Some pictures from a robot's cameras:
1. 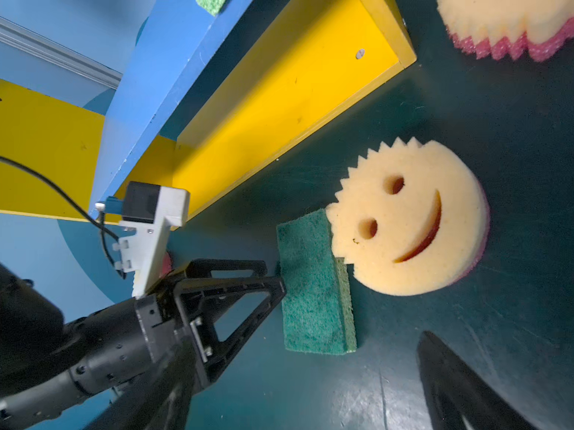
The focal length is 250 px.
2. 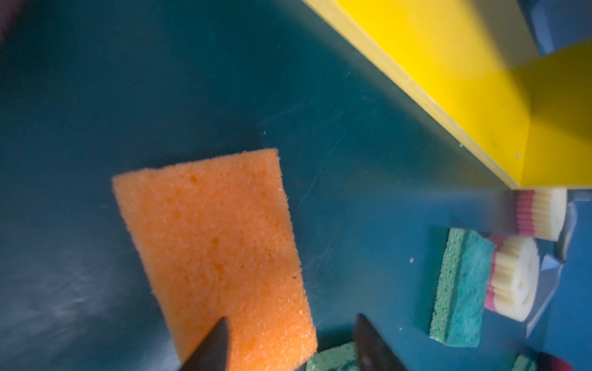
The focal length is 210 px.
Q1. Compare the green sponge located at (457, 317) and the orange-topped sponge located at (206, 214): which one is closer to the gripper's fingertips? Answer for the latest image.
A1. The orange-topped sponge.

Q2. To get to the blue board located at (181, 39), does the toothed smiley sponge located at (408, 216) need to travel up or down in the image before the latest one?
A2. Up.

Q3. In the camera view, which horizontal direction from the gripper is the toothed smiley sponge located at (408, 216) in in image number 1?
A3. Right.

